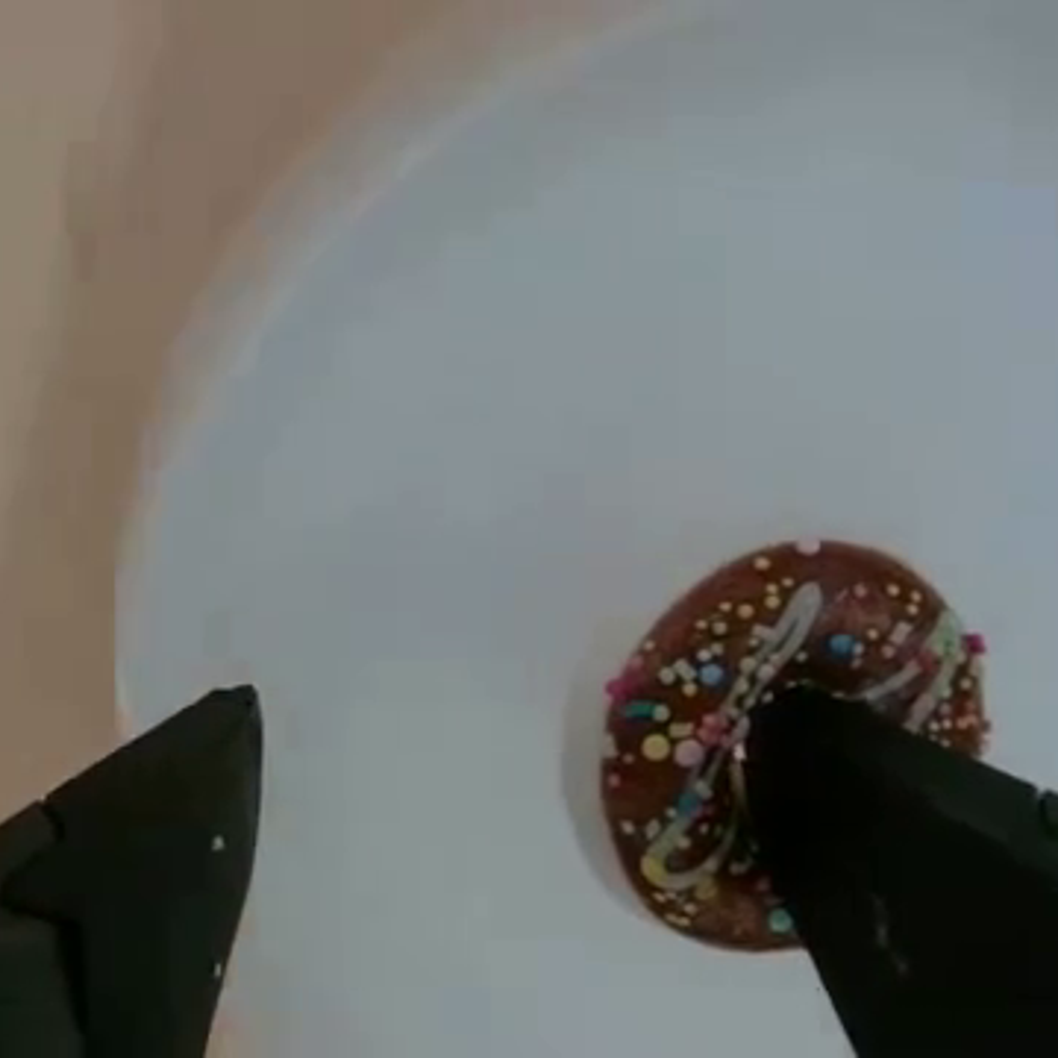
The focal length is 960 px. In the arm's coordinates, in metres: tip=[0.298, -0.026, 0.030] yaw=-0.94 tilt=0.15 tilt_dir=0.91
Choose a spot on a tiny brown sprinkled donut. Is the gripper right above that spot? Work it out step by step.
Tiny brown sprinkled donut: pixel (695, 689)
Going straight down, the gripper lands at: (485, 649)
Error right in the picture ≈ 0.021 m
Error up in the picture ≈ 0.005 m, after correcting for the viewing angle (in raw pixels, the point is below the landing spot)
Picture right, in the arm's axes = (cos(yaw), sin(yaw)) = (cos(-0.94), sin(-0.94)) = (0.590, -0.808)
Picture up, in the arm's axes = (-sin(yaw), cos(yaw)) = (0.808, 0.590)
Move = error right × picture right + error up × picture up = 0.021 × (0.590, -0.808) + 0.005 × (0.808, 0.590) = (0.016, -0.014) m
Goal = tip + move = (0.298, -0.026) + (0.016, -0.014) = (0.314, -0.040) m
Distance to move = √(0.016² + (-0.014)²) = 0.021 m
Lined up (within 0.02 m)? 0.021 ≥ 0.02, so no
